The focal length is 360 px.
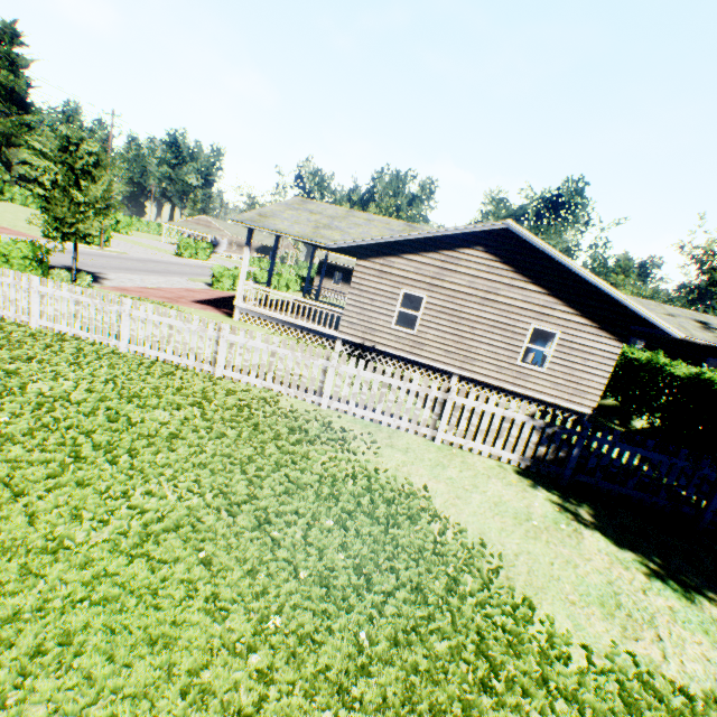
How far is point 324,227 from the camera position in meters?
15.8

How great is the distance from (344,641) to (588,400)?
1355 centimetres

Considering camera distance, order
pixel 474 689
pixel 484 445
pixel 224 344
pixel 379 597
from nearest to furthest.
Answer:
pixel 474 689 → pixel 379 597 → pixel 484 445 → pixel 224 344

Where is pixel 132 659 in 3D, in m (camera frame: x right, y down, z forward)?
(-1.53, 2.04, 2.44)

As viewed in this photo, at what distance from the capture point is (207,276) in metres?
35.6

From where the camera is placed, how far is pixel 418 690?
2.62 m

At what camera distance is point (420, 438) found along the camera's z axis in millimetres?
7211

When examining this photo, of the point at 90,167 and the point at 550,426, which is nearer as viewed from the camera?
the point at 550,426

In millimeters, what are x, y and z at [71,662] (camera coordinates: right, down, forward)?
(-1882, 1992, 2348)

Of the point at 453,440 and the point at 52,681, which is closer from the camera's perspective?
the point at 52,681

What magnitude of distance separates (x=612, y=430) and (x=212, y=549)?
16.1 m

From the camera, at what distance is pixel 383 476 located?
548cm

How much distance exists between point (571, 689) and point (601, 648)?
881 millimetres

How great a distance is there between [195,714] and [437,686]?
169cm

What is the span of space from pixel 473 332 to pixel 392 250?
4.47 m

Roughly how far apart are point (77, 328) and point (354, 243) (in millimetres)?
9229

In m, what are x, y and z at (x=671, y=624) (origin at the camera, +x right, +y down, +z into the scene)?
(3.53, 3.00, 4.04)

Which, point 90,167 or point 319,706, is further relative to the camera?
point 90,167

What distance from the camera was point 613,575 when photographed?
4617 mm

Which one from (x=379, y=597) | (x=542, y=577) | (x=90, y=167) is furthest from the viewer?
(x=90, y=167)

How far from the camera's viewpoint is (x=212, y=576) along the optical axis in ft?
10.3

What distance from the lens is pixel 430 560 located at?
4.00m

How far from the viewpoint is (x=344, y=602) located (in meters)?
3.22
